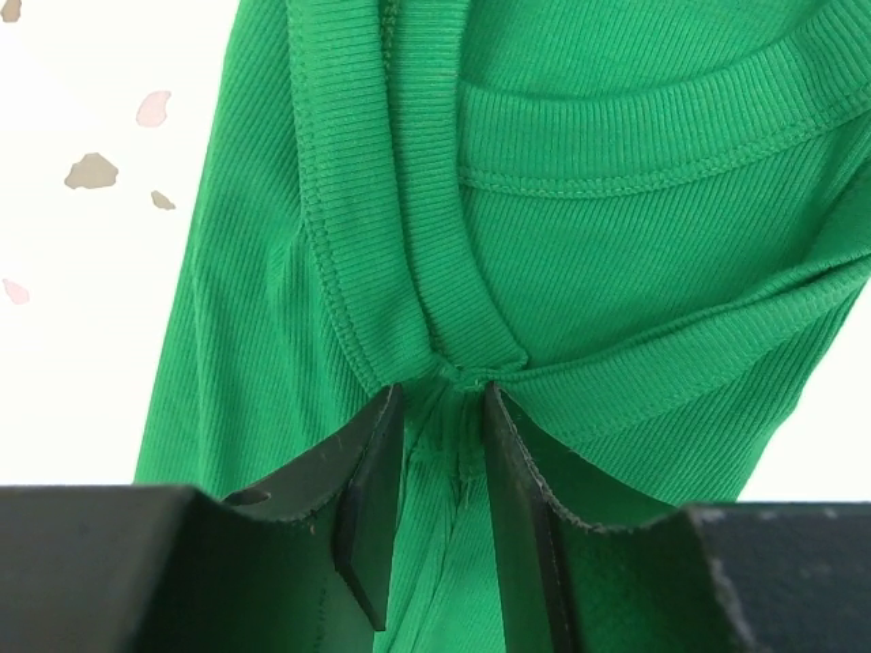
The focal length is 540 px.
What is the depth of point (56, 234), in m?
0.17
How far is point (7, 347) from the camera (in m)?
0.18
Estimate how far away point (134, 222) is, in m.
0.16
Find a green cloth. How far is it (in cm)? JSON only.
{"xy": [591, 204], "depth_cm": 12.9}
